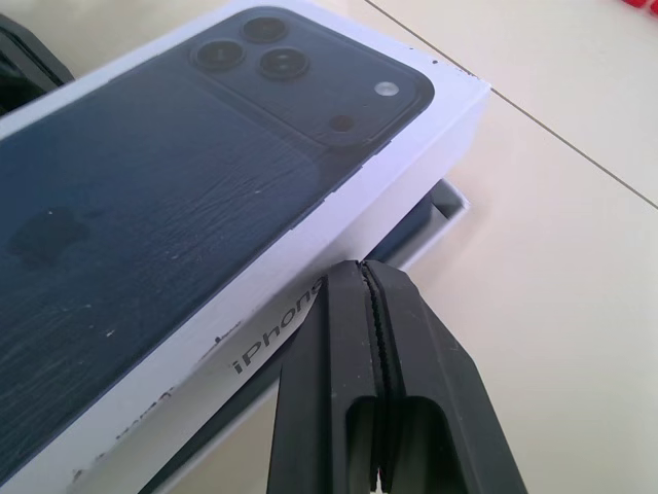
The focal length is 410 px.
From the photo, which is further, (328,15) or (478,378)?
(328,15)

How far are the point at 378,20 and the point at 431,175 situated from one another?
173 millimetres

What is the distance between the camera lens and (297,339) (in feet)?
0.23

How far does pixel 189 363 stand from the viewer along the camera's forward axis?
0.244 ft

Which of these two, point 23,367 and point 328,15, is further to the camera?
point 328,15

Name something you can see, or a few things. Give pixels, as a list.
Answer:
- white box (430, 221)

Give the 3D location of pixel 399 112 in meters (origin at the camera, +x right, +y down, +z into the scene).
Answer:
(0.020, -0.036, 0.109)

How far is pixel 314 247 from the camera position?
0.288 ft

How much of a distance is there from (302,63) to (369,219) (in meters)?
0.06

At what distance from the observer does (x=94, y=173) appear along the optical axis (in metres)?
0.10

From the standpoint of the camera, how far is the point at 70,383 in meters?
0.07

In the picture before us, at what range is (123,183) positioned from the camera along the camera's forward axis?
0.10 metres

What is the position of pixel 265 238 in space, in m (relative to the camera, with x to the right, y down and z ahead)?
(-0.013, -0.002, 0.088)

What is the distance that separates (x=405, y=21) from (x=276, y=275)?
0.22 m

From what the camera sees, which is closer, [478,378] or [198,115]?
[478,378]

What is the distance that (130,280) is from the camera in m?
0.08

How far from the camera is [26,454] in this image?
6.6cm

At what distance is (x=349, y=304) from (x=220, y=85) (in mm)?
78
